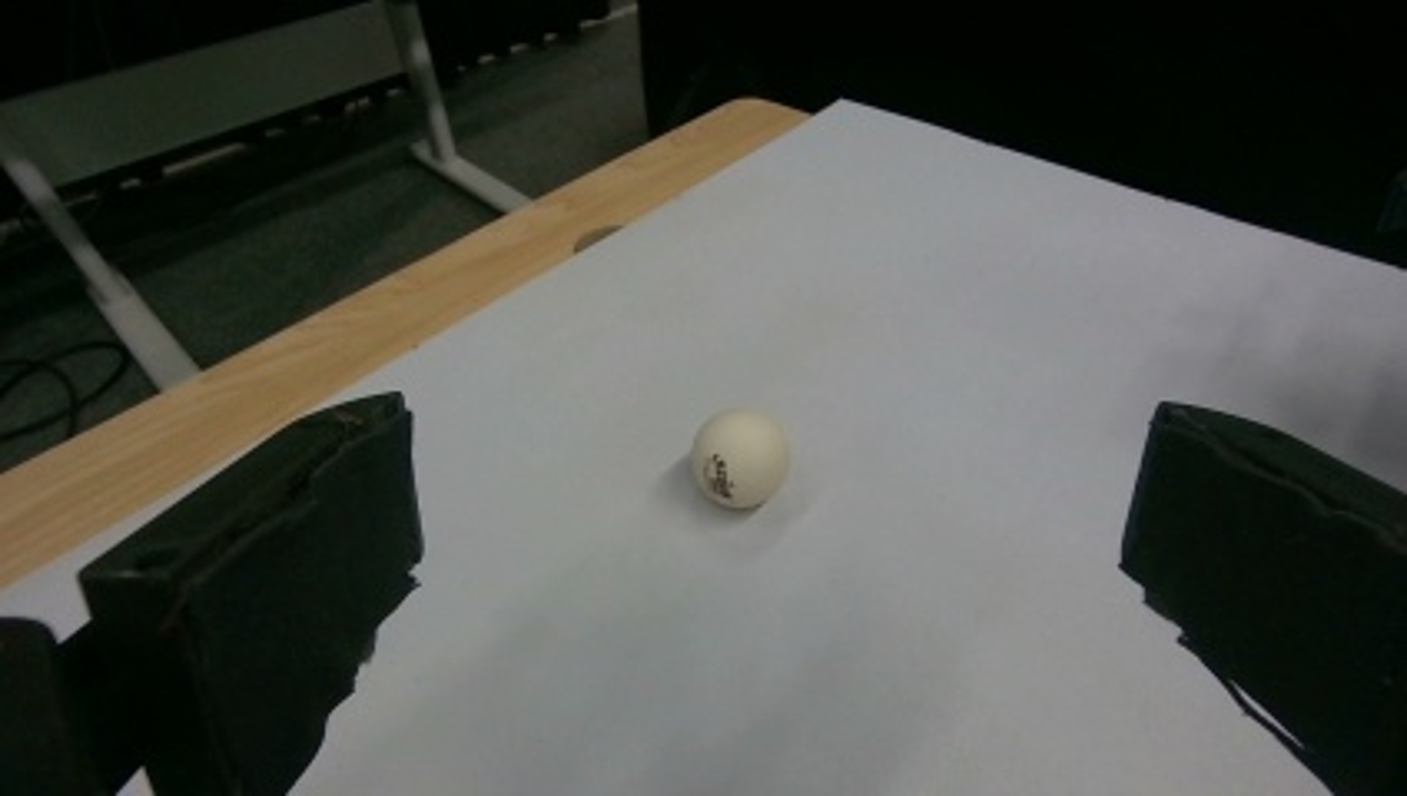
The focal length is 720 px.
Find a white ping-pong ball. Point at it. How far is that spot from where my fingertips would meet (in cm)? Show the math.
Where the fingertips would meet: at (765, 447), depth: about 11.4 cm
White ping-pong ball: at (741, 456), depth: about 27.6 cm
Forward = object depth - fingertip depth = 27.6 - 11.4 = 16.2 cm
Right of the fingertips: about 0.5 cm
Down from the fingertips: about 1.4 cm
Straight-line distance = sqrt(forward^2 + right^2 + down^2) = sqrt(16.2^2 + 0.5^2 + 1.4^2) = 16.3 cm
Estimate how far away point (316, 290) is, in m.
1.487
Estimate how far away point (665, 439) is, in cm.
32.7
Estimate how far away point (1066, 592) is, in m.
0.271
